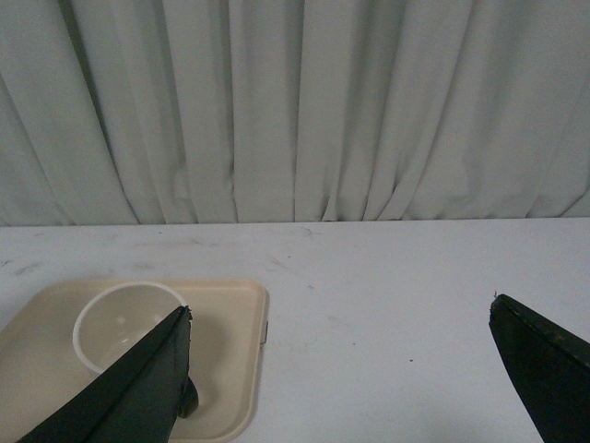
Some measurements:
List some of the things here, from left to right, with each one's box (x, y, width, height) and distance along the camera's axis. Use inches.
- beige tray: [0, 280, 267, 163]; 15.3 in
- gray curtain: [0, 0, 590, 225]; 21.1 in

